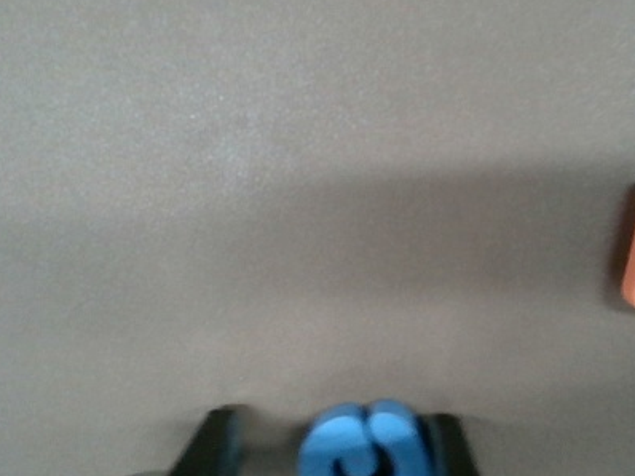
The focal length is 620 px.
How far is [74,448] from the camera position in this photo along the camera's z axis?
0.167 m

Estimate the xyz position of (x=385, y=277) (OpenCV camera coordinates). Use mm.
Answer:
(17, 9, 150)

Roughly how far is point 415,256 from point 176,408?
7.2 cm

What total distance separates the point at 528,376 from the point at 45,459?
0.127m

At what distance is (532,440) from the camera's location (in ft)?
0.490

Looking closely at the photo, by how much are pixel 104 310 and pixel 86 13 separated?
0.240 feet

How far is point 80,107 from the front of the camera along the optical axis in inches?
6.16

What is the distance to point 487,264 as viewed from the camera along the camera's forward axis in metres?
0.146

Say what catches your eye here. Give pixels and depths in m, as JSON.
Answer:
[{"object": "blue letter", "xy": [362, 470], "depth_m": 0.149}]

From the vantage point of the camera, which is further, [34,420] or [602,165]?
[34,420]

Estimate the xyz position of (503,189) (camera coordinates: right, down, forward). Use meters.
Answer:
(0.044, -0.012, 0.143)

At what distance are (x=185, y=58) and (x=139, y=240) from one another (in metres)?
0.046

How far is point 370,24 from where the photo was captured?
0.144m

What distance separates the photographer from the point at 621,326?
0.143 meters

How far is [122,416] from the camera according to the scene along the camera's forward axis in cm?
16.4

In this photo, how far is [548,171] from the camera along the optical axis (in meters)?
0.142

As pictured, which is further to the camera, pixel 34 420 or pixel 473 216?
pixel 34 420
